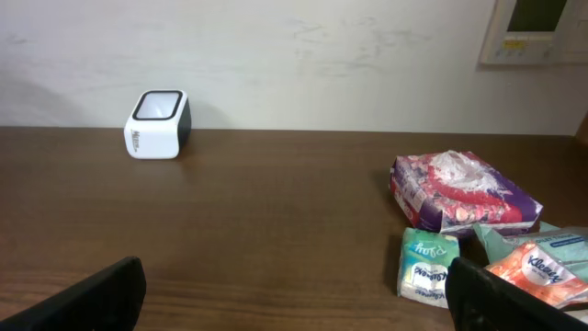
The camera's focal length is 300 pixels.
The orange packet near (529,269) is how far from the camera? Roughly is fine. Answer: 10 inches
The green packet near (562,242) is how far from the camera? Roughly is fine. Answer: 11 inches
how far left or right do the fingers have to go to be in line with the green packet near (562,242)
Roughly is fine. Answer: Right 10 inches
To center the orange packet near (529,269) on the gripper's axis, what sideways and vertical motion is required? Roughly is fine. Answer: Right 8 inches, down 4 inches
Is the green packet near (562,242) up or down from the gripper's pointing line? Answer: Down
